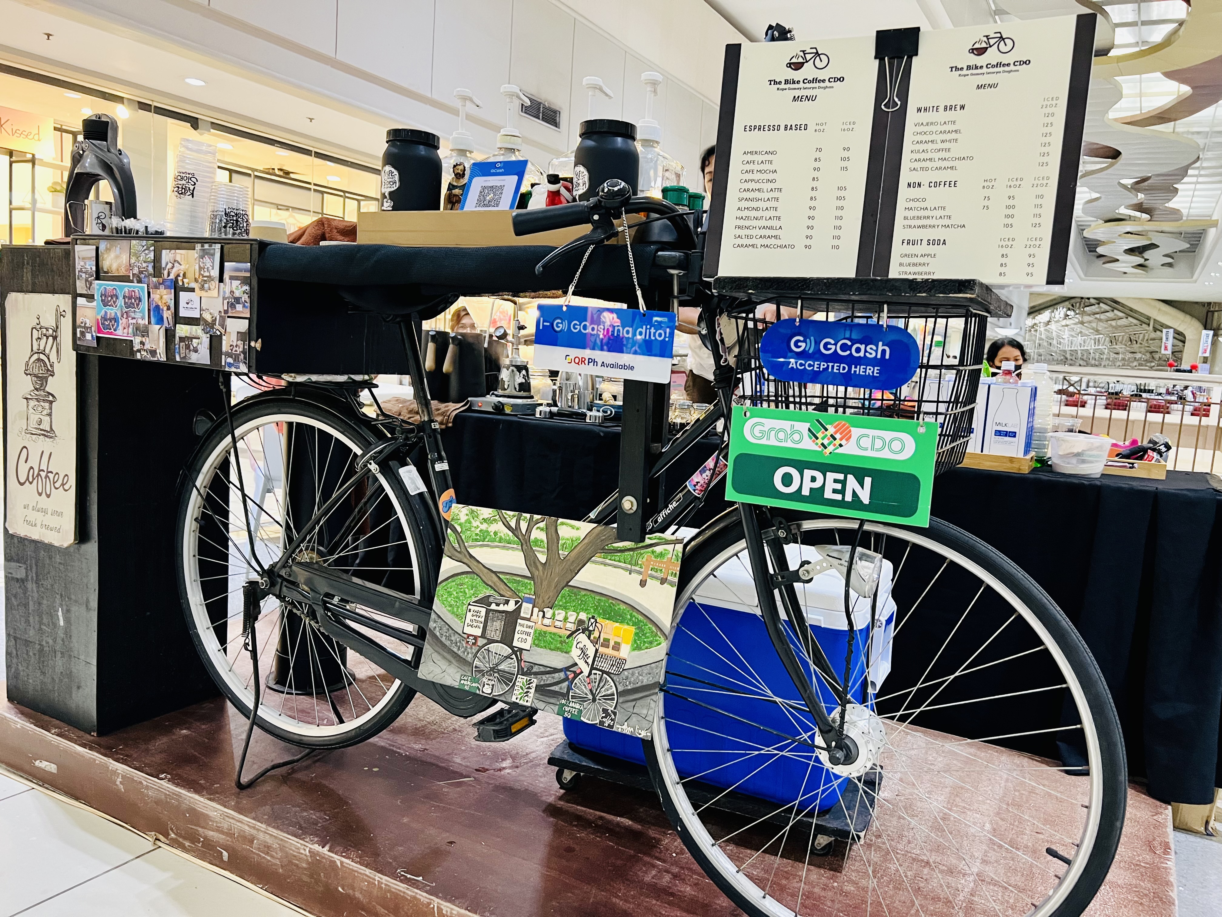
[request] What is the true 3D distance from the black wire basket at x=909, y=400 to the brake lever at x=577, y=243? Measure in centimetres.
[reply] 54 cm
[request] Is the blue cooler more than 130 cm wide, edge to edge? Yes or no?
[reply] no
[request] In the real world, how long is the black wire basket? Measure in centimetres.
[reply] 38 cm
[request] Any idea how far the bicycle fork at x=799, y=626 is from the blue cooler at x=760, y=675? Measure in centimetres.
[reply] 29 cm
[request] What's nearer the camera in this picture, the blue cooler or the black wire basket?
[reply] the black wire basket
